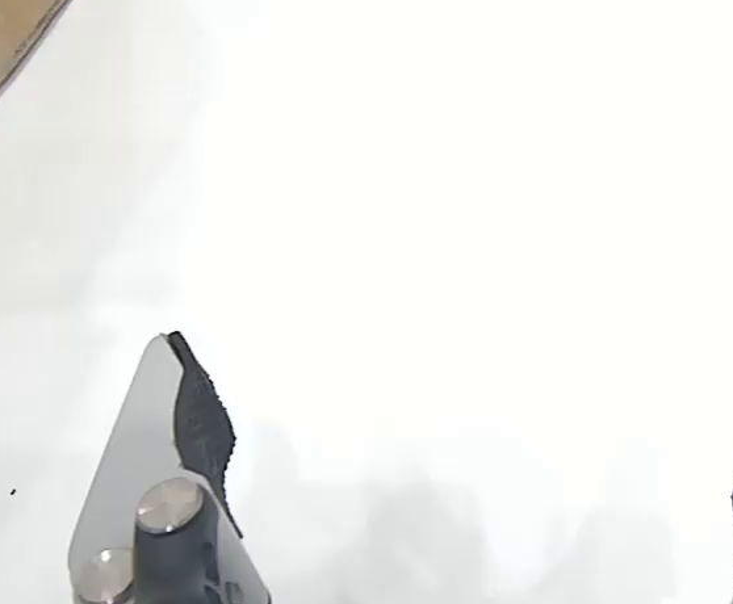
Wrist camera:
Query: What's the z-distance of pixel (160, 183) from the camera, in cm?
Result: about 25.2 centimeters
Query: Give me the range from the camera to pixel (453, 290). In cm, please.
Result: about 22.2 centimeters
Query: How far away from the viewer does pixel (494, 301) sit, in cm?
Result: about 21.9 centimeters
Query: please estimate depth for pixel (553, 185)
In cm, please.
Result: about 24.1 centimeters
Query: Along the viewing direction, how far away is pixel (117, 104), in cm?
Result: about 27.2 centimeters
Query: Are the camera and pixel (405, 49) separated by more than 69 centimeters? Yes or no?
Result: no
